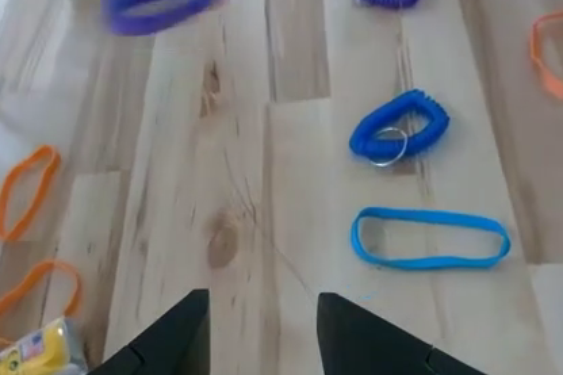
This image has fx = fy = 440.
how far left or right do the fingers have to go to be in line with the yellow packet located at (18, 372)
(1) left 11.7 centimetres
(2) right 11.7 centimetres
1
How far past the fingertips, in the pointing direction, is the yellow packet located at (18, 372)?
(1) 2.0 centimetres
(2) 0.9 centimetres
(3) 9.3 centimetres
(4) 4.3 centimetres
3
To aim the TCP right at the yellow packet located at (18, 372), is that up or down in the image?
(1) down
(2) up
1
